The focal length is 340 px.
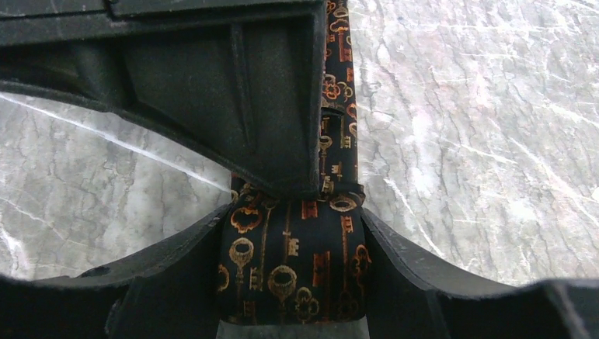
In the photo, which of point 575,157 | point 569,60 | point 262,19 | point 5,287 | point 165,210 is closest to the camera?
point 5,287

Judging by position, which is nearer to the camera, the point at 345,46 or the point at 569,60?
the point at 345,46

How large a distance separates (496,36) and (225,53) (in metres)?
0.204

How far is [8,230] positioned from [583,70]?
1.073ft

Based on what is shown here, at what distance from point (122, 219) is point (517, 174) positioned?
0.655ft

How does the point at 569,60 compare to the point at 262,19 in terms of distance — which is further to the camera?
the point at 569,60

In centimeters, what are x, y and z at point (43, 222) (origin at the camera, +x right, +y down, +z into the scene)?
(-11.2, 2.3, 14.8)

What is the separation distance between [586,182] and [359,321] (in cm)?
15.0

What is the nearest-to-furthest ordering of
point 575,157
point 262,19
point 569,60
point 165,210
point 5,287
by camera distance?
1. point 5,287
2. point 262,19
3. point 165,210
4. point 575,157
5. point 569,60

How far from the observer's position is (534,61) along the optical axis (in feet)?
0.685

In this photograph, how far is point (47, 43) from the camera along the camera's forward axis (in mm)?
80

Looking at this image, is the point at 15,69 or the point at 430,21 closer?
the point at 15,69

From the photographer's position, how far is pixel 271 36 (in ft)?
0.273

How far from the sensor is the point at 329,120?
147 mm

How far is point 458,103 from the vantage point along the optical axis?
7.52 inches

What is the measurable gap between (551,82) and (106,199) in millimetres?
259

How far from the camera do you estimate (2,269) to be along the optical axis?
13.9 centimetres

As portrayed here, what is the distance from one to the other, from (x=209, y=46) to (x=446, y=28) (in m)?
0.184

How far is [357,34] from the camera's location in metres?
0.204

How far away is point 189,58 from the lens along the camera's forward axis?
0.085 m

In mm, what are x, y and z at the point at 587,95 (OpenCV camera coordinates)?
(180, -47, 203)

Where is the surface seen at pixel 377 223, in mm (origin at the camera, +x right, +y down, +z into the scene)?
(28, 19, 117)

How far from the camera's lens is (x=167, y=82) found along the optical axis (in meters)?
0.088
